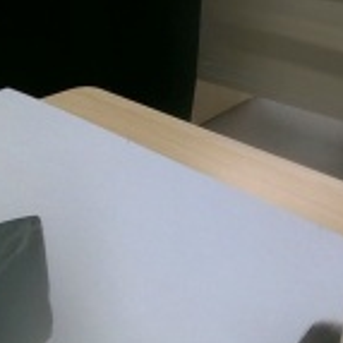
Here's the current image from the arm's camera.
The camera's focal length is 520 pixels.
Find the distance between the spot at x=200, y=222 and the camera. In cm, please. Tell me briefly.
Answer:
The range from the camera to the spot at x=200, y=222 is 37.2 cm.
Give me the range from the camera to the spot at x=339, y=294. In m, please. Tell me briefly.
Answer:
In this image, the depth of the spot at x=339, y=294 is roughly 0.302 m.
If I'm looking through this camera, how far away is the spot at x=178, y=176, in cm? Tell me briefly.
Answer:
The spot at x=178, y=176 is at a depth of 42.8 cm.
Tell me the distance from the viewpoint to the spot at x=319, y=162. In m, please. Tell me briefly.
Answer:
The distance from the camera to the spot at x=319, y=162 is 1.649 m.
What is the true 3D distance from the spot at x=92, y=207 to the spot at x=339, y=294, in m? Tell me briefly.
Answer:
The Euclidean distance from the spot at x=92, y=207 to the spot at x=339, y=294 measures 0.188 m.
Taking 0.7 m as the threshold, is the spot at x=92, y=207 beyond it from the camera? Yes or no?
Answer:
No.
